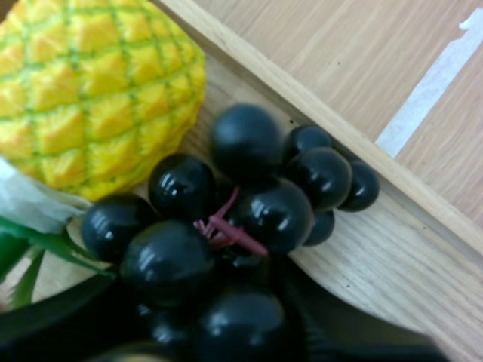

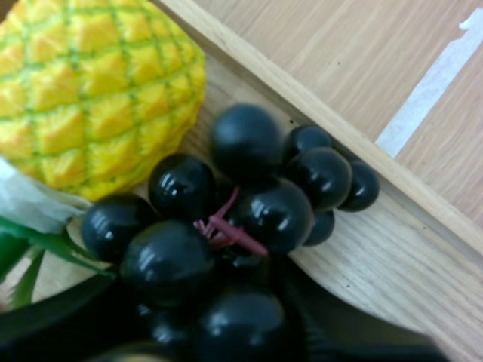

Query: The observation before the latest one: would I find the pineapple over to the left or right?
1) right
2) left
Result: 2
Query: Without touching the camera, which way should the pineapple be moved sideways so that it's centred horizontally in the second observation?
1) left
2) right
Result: 2
